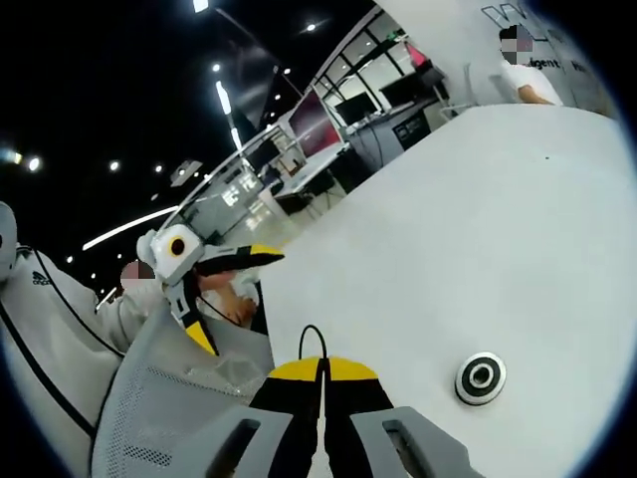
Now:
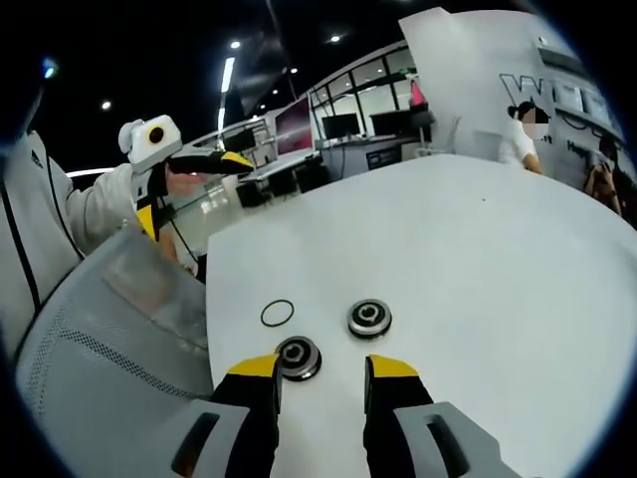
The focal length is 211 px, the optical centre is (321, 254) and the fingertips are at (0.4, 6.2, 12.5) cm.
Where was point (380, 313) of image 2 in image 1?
[495, 375]
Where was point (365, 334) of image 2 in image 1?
[477, 403]
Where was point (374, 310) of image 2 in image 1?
[488, 371]
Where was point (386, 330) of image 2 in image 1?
[498, 391]
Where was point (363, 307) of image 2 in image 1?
[475, 368]
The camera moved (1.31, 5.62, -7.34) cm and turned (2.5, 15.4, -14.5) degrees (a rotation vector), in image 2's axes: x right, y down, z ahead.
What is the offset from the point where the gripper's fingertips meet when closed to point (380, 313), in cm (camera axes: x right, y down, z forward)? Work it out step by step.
Same point in image 1: (495, 375)
Lens distortion: too large to triangulate
Estimated depth ~ 18.5 cm
Right of the camera ~ 5.5 cm
Down from the camera ~ 5.5 cm
From the fingertips = (right, down, depth) - fingertips = (5.5, 5.5, 18.5) - (0.4, 6.2, 12.5) = (5.1, -0.7, 6.0) cm
Between the fingers? no
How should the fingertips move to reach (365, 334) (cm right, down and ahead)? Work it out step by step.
Same point in image 1: (477, 403)
Lens distortion: too large to triangulate
Estimated depth ~ 17.6 cm
Right of the camera ~ 4.0 cm
Down from the camera ~ 7.1 cm
From the fingertips = (right, down, depth) - fingertips = (4.0, 7.1, 17.6) - (0.4, 6.2, 12.5) = (3.6, 0.9, 5.1) cm
Between the fingers? no
